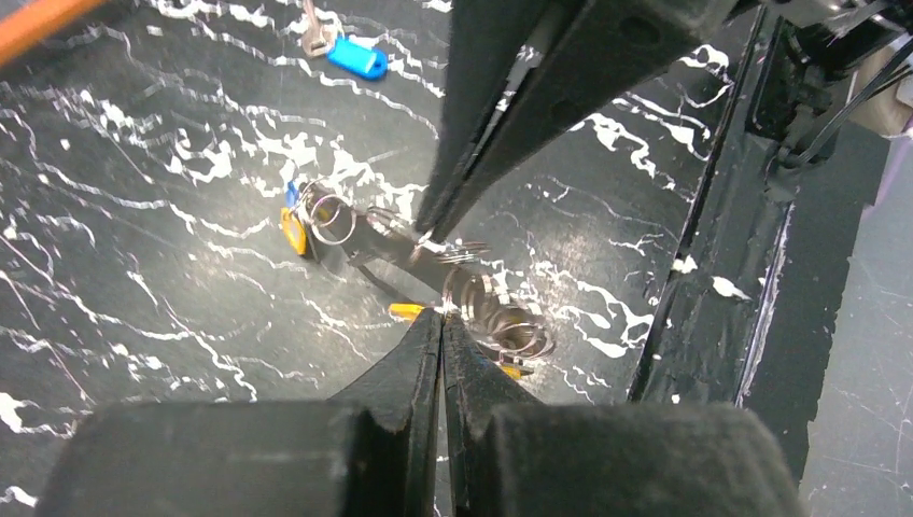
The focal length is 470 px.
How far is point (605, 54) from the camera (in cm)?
9.4
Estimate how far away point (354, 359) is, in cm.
29.6
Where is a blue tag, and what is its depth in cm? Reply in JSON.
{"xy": [360, 59], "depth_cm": 33.9}
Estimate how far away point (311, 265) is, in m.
0.307
